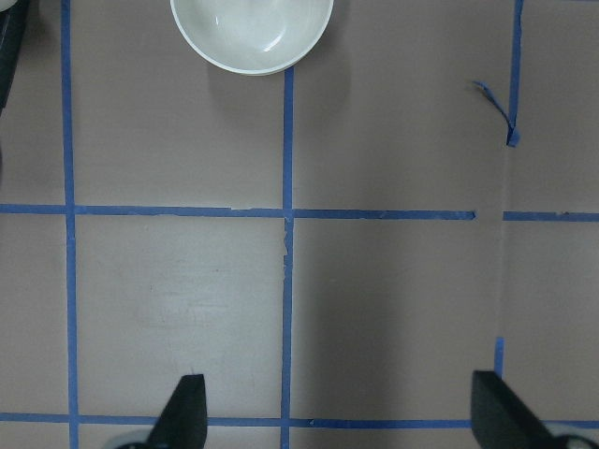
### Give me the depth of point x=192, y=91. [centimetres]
~47.1cm

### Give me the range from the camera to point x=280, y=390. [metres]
~0.496m

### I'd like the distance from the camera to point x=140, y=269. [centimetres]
~48.5cm

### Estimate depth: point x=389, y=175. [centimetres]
~47.8cm

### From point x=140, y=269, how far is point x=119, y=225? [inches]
~2.1in

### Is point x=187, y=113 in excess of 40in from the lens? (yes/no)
no

